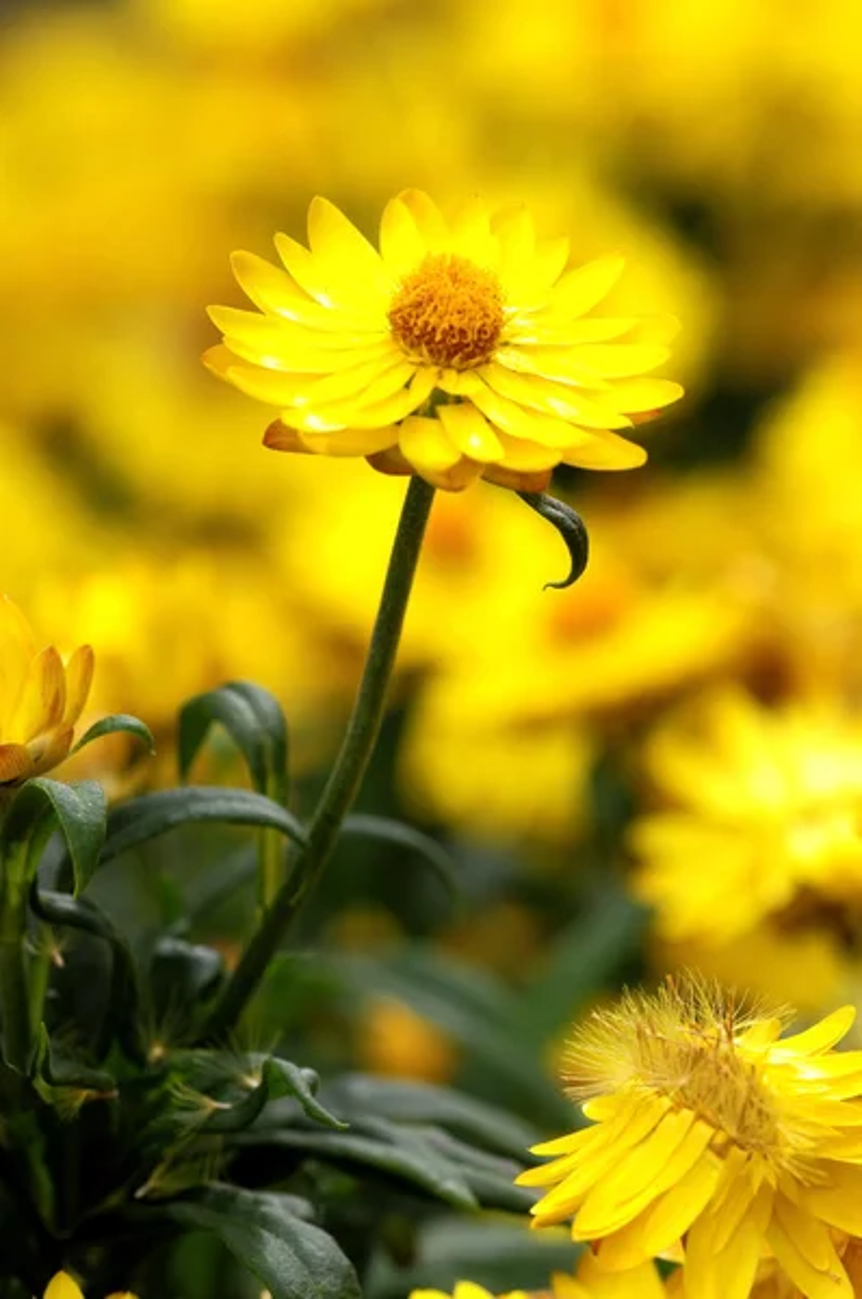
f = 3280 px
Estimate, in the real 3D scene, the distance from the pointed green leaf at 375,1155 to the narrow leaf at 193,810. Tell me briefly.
Straight line: 5.0 cm.
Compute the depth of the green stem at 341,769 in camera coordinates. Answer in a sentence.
The depth is 38.7 cm.
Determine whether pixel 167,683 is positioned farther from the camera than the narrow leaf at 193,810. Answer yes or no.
yes
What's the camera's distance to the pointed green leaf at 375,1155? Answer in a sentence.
Its depth is about 40.4 cm.
